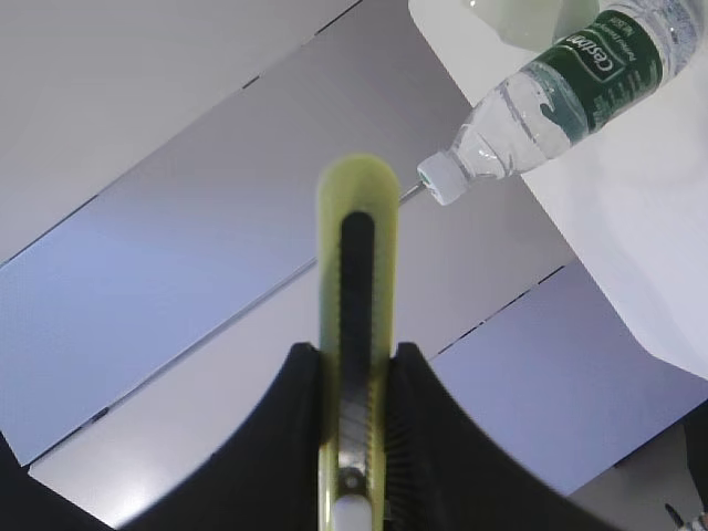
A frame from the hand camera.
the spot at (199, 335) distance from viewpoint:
5 feet
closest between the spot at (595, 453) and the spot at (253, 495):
the spot at (253, 495)
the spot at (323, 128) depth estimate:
5 feet
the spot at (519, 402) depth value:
5 feet
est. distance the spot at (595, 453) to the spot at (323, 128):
4 feet
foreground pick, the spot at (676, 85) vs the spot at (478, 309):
the spot at (676, 85)
